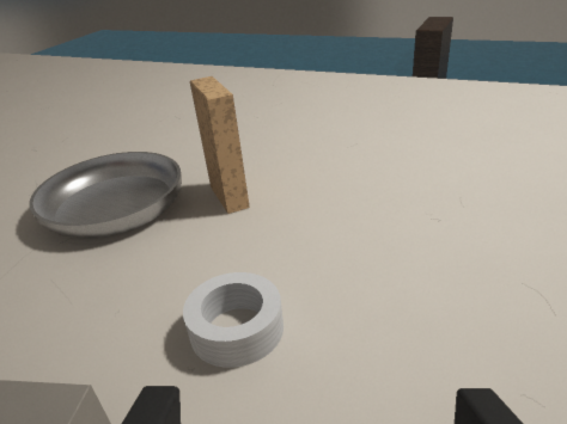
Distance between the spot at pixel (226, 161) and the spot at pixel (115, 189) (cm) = 12
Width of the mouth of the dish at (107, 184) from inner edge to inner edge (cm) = 11
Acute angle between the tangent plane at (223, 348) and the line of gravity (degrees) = 0
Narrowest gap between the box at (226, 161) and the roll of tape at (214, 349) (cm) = 9
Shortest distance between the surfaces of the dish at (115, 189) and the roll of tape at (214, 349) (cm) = 9
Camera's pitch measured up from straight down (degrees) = 57
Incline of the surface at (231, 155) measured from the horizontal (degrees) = 90
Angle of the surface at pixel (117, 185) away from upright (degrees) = 90
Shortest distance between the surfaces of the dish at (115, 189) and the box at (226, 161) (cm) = 2
